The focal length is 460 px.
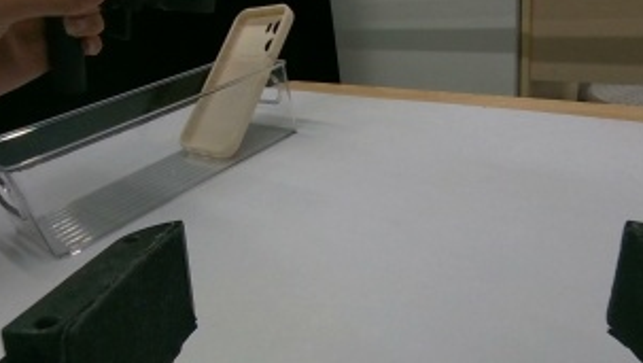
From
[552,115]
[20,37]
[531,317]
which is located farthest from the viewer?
[552,115]

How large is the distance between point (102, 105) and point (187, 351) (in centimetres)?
28.0

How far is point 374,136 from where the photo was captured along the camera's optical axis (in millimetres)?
448

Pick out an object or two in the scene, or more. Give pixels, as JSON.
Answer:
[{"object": "clear tray", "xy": [90, 168]}]

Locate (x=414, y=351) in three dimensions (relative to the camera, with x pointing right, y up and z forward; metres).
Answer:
(0.043, -0.077, 0.203)

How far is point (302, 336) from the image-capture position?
0.226 meters

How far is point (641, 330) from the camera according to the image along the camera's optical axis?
8.3 cm

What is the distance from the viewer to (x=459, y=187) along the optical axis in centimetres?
32.6

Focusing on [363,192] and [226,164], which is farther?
[226,164]

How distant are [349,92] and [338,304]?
1.357 feet

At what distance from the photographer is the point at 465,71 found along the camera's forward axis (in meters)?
1.565

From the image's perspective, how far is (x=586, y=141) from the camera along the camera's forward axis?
0.352 metres

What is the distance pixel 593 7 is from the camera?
1255mm

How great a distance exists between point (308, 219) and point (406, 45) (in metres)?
1.492

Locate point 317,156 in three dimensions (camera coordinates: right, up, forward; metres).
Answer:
(-0.003, 0.023, 0.430)

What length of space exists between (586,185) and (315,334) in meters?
0.207

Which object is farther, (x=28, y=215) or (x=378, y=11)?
(x=378, y=11)

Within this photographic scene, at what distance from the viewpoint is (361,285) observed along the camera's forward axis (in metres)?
0.252
